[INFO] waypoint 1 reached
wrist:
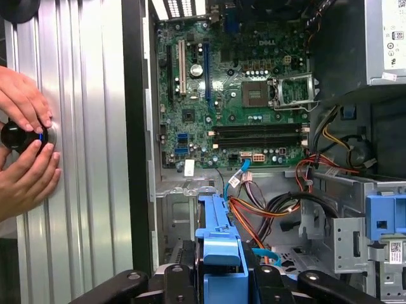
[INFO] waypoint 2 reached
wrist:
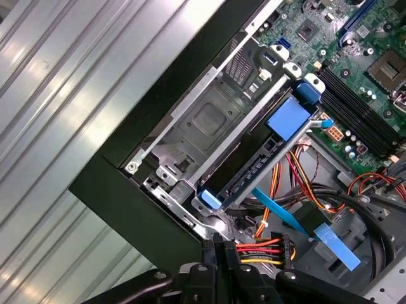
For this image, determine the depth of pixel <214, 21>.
approximately 164 millimeters
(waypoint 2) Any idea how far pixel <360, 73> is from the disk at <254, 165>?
approximately 230 millimeters
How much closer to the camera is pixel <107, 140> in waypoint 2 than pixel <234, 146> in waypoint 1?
239 millimeters
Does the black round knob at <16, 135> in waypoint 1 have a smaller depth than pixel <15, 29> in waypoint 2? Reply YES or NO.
NO
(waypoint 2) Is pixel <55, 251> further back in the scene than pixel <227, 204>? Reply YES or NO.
YES
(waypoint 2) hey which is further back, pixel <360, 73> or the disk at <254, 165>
pixel <360, 73>
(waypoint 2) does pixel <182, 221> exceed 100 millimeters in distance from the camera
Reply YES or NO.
YES
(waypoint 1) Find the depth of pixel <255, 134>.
approximately 410 millimeters
